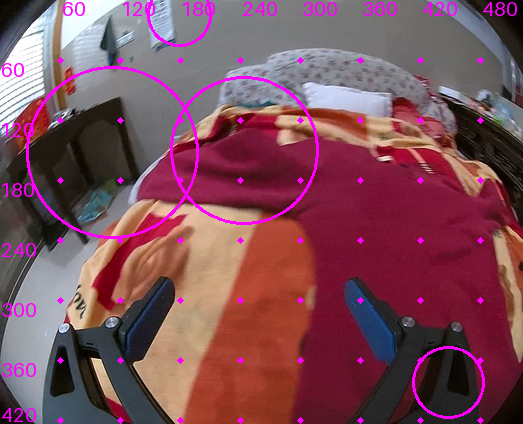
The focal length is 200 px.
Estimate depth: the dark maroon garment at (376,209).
23.6 cm

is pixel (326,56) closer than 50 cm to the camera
Nope

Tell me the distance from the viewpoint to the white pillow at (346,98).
67.9 cm

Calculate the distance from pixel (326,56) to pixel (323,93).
22.6 cm

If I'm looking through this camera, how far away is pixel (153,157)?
145.5 cm

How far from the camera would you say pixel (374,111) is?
66.2 cm

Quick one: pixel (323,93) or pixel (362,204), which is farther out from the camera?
Pixel (323,93)

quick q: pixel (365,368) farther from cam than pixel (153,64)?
Nope

